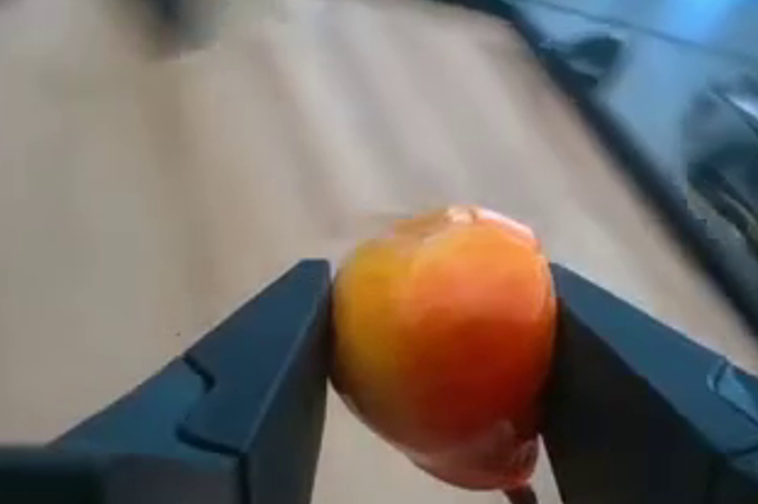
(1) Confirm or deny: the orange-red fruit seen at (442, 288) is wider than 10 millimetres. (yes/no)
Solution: yes
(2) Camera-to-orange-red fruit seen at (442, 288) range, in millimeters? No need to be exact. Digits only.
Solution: 87
